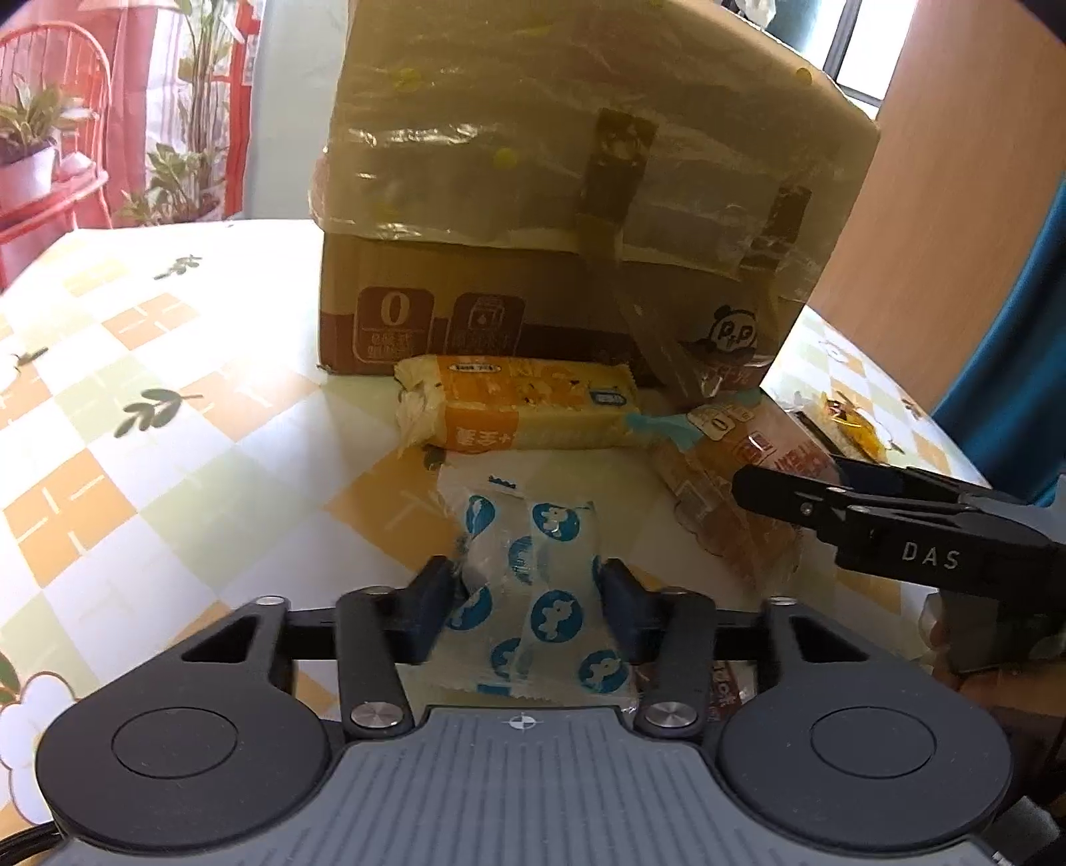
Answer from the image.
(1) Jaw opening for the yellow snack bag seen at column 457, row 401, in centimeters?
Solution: 4.2 cm
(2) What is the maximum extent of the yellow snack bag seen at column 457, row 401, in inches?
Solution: 4.3 in
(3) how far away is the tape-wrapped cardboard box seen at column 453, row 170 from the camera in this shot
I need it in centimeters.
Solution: 17.2 cm
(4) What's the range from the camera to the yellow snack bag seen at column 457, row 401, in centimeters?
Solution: 20.3 cm
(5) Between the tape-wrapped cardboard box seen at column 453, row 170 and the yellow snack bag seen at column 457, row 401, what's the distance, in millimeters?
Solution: 95 mm
